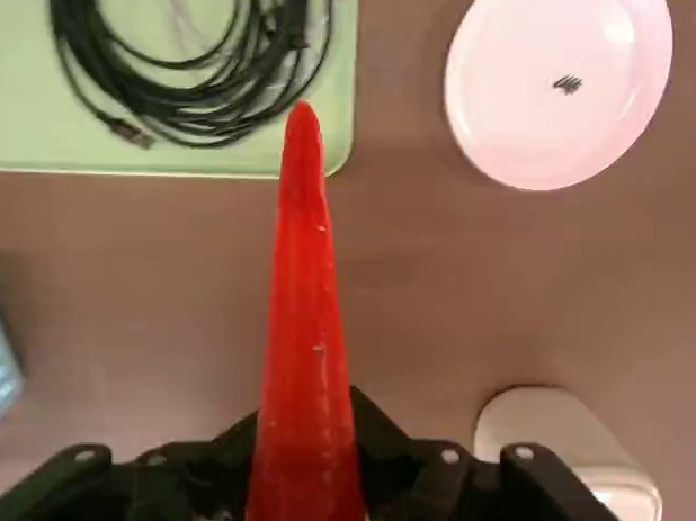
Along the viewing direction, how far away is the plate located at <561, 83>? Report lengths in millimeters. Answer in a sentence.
From the lens, the plate located at <561, 83> is about 367 millimeters away.

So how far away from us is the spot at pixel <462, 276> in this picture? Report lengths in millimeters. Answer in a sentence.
From the viewpoint of this photo, the spot at pixel <462, 276> is 432 millimeters away.

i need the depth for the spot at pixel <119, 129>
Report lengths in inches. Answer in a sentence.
The spot at pixel <119, 129> has a depth from the camera of 14.2 inches.

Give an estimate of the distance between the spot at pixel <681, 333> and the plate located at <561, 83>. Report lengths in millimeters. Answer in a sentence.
Measured point to point, the spot at pixel <681, 333> and the plate located at <561, 83> are 314 millimeters apart.

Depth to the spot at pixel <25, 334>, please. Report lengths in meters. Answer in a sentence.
The estimated depth of the spot at pixel <25, 334> from the camera is 0.430 meters.

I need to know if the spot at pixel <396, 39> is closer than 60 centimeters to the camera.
yes

